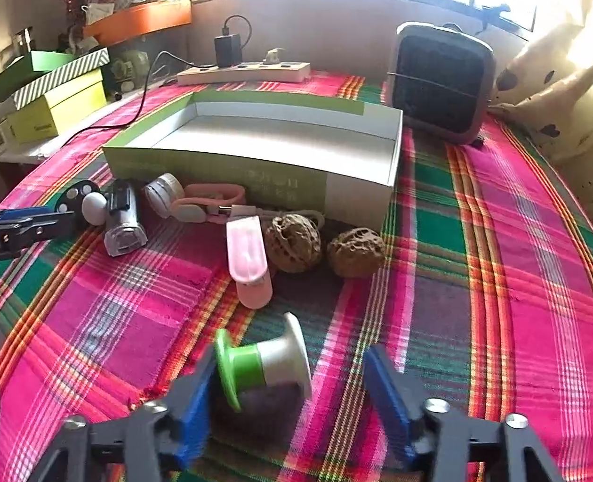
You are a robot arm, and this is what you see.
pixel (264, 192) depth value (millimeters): 185
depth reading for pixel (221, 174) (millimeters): 184
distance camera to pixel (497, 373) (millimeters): 108
